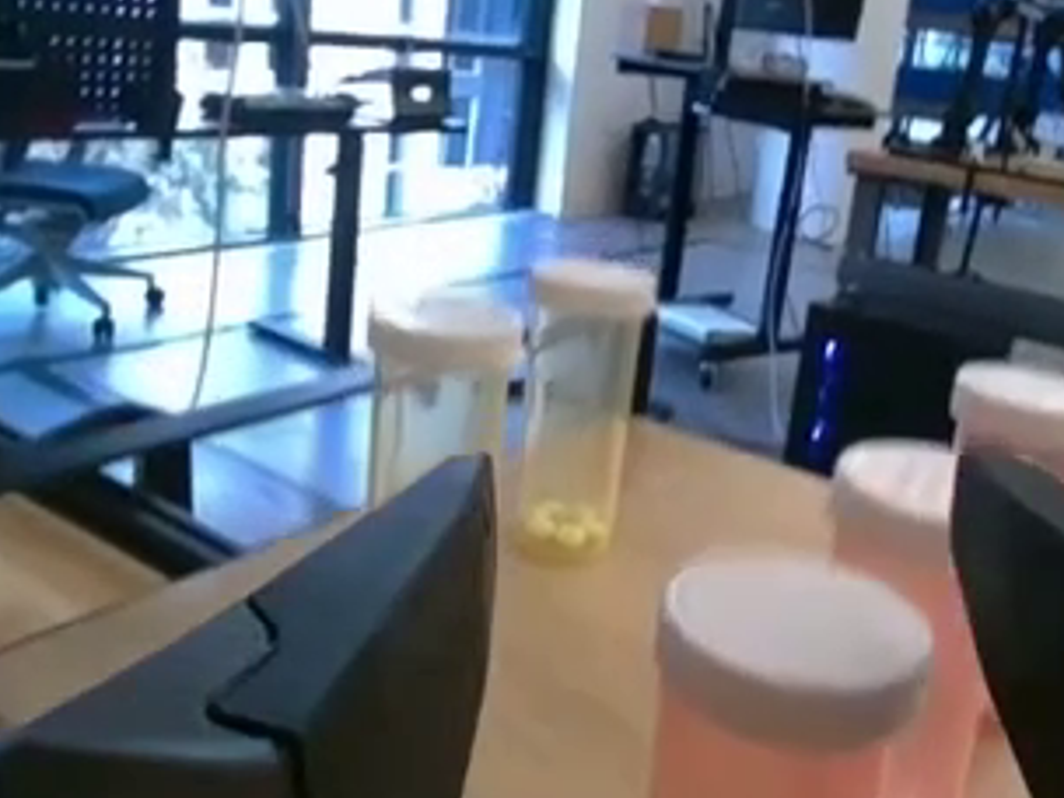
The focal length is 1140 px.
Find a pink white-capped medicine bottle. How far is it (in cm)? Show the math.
Pixel: (796, 645)
Edges: (656, 737), (886, 757)
Size in pixels = √((886 - 656)² + (757 - 737)²) = 231 px
Real size ≈ 2.2 cm
Depth = focal length × real size / size in pixels = 1140 × 2.2 / 231 = 10.9 cm
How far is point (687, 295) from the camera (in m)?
3.90
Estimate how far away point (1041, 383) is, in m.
0.20
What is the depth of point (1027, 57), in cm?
322.2
